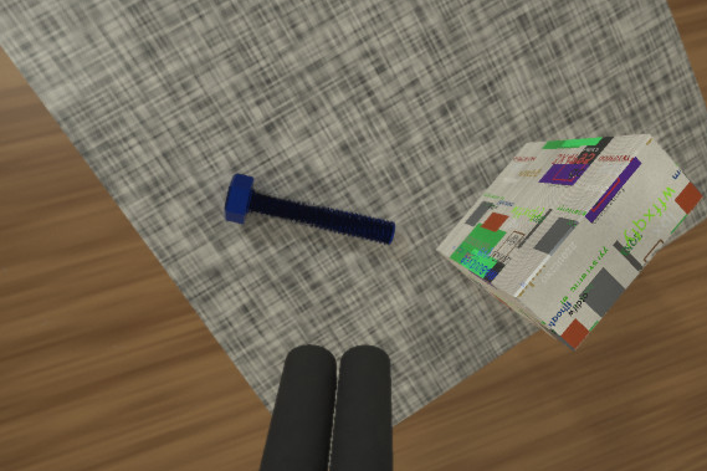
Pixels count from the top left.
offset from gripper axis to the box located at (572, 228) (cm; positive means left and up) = (-7.6, 2.2)
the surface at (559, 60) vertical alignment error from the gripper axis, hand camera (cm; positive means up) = 5.6
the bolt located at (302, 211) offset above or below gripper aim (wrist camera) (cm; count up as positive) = 0.2
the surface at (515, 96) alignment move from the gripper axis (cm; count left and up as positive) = (-8.0, 4.0)
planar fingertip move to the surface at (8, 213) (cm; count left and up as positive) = (14.6, 0.7)
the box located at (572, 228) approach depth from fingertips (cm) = 4.0
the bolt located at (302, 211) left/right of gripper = left
